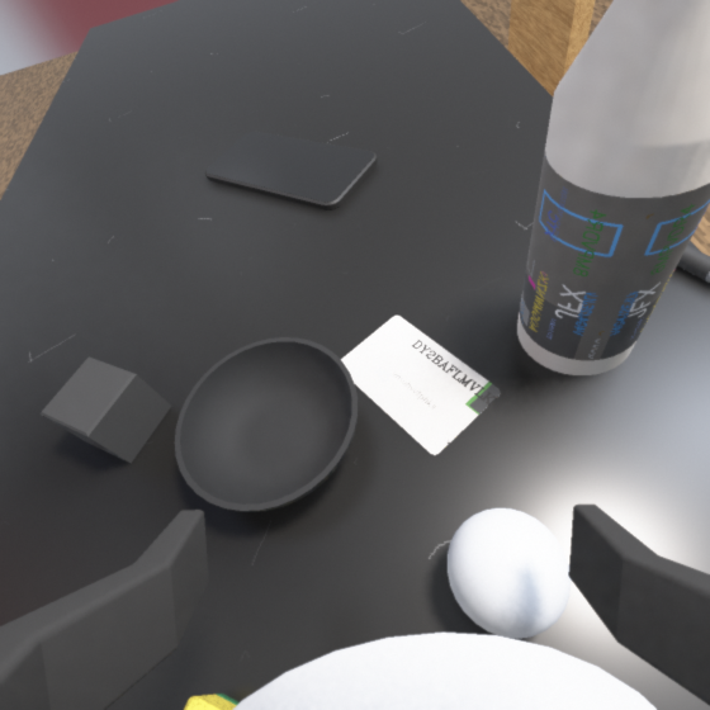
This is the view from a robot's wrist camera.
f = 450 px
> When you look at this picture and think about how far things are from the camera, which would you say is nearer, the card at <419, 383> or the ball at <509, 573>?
the ball
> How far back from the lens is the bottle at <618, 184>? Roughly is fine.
about 6 in
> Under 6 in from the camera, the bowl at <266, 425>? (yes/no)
no
